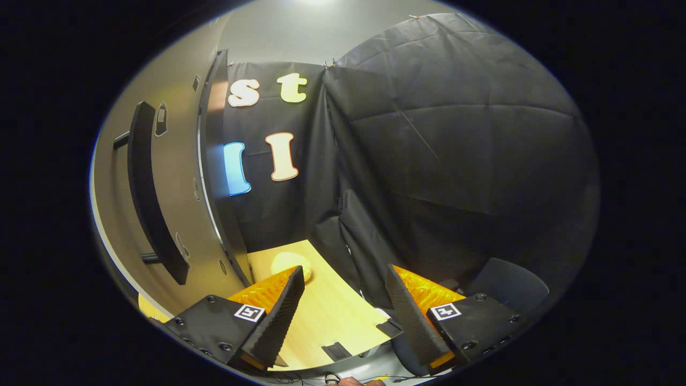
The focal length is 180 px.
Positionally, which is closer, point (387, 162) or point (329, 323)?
point (329, 323)

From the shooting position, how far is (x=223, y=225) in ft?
1.125

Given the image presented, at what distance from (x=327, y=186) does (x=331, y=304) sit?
72.0cm

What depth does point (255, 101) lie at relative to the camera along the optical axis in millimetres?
733

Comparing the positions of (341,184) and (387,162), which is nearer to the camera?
(387,162)

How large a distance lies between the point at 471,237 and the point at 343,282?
1.622 ft

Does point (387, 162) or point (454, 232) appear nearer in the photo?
point (454, 232)

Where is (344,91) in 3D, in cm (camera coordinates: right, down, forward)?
(0.3, -65.3, 77.4)

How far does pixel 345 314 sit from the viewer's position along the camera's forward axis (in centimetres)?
40.7

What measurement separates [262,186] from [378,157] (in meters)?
0.620

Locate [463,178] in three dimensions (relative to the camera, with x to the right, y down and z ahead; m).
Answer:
(0.359, -0.063, 0.424)

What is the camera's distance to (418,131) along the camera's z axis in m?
0.504

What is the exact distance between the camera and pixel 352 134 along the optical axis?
2.641 ft

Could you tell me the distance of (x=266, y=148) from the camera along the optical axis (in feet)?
2.727

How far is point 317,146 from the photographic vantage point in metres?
0.970

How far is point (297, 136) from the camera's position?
0.923 metres

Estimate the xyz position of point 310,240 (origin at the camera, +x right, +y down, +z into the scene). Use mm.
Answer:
(-223, 320, 1065)

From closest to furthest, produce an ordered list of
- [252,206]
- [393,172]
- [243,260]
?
[243,260] < [393,172] < [252,206]

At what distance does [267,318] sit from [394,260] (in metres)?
0.847

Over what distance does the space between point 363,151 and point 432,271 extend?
0.710 m

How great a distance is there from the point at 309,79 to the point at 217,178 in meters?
1.005

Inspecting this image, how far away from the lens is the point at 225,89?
15.71 inches

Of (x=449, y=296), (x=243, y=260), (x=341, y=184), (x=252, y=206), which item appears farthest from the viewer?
(x=341, y=184)
